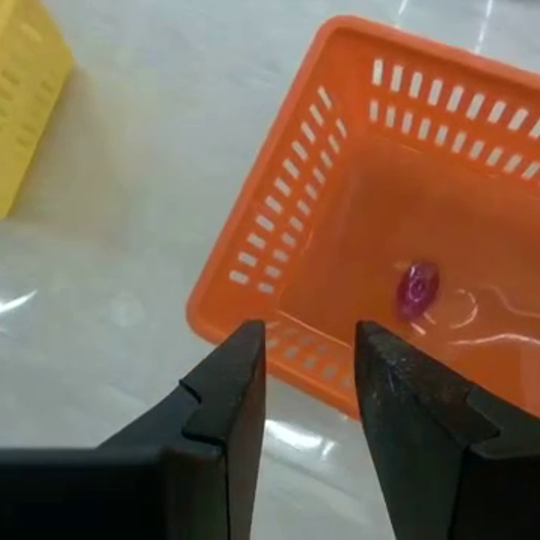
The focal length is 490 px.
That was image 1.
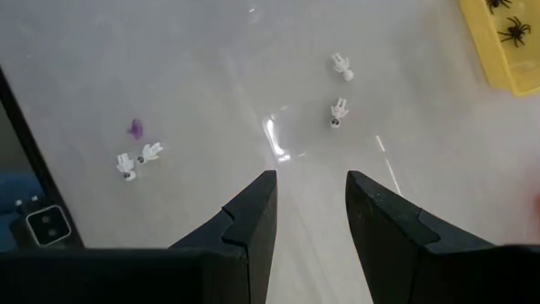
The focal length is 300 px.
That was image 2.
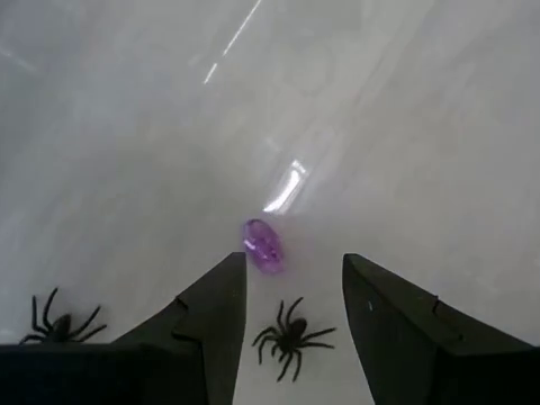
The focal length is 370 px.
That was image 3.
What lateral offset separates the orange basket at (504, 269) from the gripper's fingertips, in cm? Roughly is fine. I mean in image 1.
8 cm to the right
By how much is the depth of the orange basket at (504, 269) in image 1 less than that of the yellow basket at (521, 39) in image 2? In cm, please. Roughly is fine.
13 cm
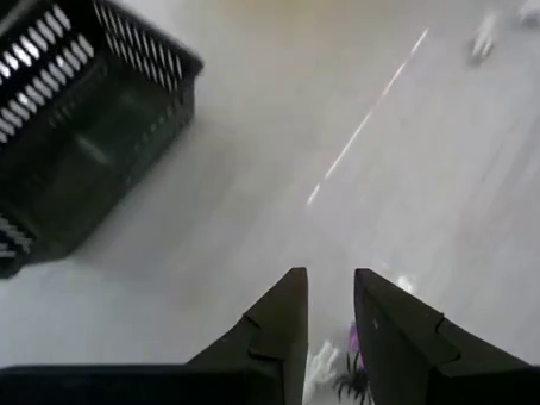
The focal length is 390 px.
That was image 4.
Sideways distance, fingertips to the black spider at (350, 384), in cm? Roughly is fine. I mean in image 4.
2 cm to the right
